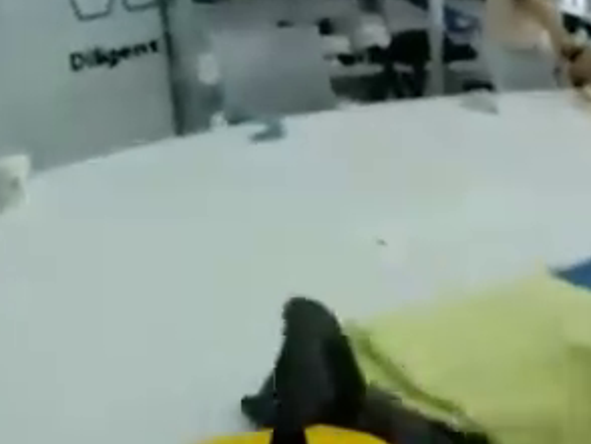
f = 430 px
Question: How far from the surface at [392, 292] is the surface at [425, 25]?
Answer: ~126.1 in

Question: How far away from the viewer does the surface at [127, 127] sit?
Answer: ~94.6 in

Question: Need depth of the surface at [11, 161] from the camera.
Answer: ~23.5 in

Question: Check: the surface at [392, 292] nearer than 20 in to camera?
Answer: yes

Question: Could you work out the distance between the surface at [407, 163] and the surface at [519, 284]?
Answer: ~14.9 in

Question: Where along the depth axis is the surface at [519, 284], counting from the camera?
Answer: ~13.1 in

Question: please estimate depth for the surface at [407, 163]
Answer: ~26.9 in

